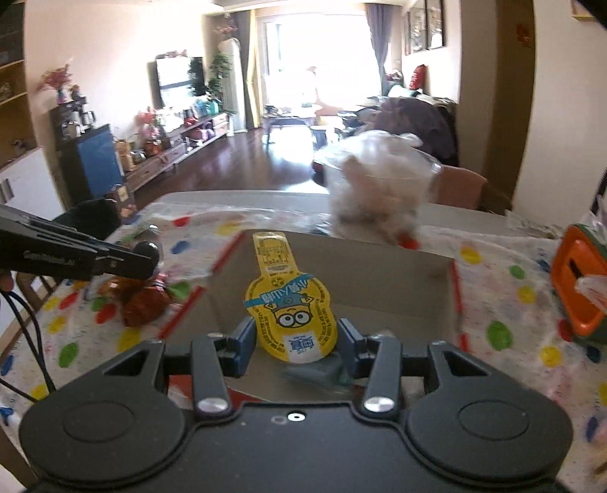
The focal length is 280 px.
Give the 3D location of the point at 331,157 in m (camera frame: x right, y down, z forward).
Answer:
(0.058, -0.180, 0.477)

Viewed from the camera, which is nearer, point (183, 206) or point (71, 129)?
point (183, 206)

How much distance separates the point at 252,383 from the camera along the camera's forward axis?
30.7 cm

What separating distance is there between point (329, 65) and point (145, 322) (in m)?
4.784

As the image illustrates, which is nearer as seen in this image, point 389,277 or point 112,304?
point 389,277

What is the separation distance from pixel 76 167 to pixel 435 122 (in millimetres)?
2764

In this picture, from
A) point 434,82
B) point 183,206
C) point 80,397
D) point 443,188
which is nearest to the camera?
point 80,397

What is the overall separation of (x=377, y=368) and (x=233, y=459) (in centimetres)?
4.8

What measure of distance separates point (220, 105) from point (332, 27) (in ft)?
7.489

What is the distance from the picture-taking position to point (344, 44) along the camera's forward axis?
11.606ft

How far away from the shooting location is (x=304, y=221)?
0.596 m

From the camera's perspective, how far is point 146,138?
2703 millimetres

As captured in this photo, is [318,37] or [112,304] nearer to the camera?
[112,304]

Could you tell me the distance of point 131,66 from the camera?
2226 millimetres

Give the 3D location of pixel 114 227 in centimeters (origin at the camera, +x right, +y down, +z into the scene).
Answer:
(-61.6, -10.3, 79.9)

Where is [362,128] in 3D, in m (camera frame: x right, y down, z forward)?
(0.455, -0.910, 1.801)

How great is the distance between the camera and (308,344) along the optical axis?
136 mm

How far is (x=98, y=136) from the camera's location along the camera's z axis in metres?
1.787

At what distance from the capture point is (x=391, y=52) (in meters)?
3.450

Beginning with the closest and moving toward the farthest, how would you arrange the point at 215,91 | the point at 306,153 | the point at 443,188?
the point at 443,188 → the point at 306,153 → the point at 215,91

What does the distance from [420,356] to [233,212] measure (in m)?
0.598

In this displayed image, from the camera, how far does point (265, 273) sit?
0.174 meters

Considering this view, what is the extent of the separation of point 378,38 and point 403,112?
2.970 metres
